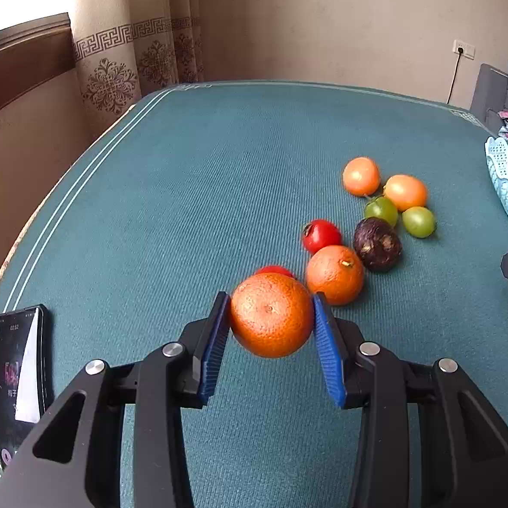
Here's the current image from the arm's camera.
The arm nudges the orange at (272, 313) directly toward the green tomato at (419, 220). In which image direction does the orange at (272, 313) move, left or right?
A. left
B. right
B. right

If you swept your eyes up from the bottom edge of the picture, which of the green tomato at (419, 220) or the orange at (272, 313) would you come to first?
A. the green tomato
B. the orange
B. the orange

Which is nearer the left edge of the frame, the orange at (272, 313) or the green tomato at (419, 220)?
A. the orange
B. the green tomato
A. the orange

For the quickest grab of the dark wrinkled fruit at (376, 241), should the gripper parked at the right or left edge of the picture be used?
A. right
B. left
A. right

